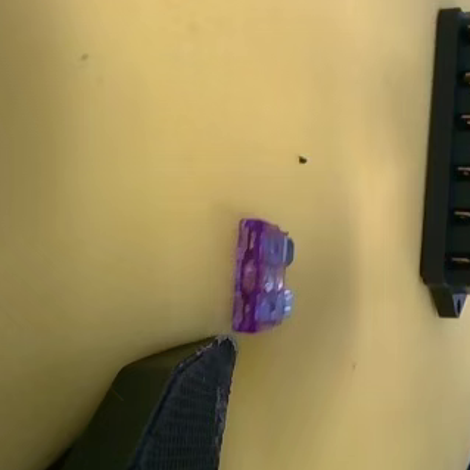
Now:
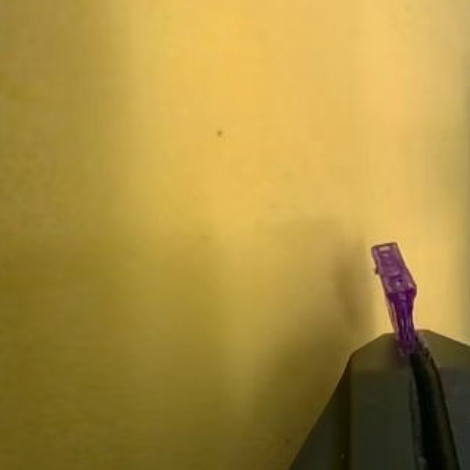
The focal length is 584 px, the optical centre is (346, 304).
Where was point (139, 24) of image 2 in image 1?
out of view
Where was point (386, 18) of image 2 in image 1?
out of view
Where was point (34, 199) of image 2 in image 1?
out of view
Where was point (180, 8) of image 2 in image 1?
out of view
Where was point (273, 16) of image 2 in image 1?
out of view
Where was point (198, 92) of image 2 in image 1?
out of view
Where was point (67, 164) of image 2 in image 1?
out of view
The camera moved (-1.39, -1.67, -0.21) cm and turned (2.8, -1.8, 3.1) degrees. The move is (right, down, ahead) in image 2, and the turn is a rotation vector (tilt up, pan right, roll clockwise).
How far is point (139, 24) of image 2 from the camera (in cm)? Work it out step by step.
In image 1: out of view, so can't triangulate
Depth ~ 7.2 cm
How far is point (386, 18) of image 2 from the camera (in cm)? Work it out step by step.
In image 1: out of view, so can't triangulate
Depth ~ 13.7 cm
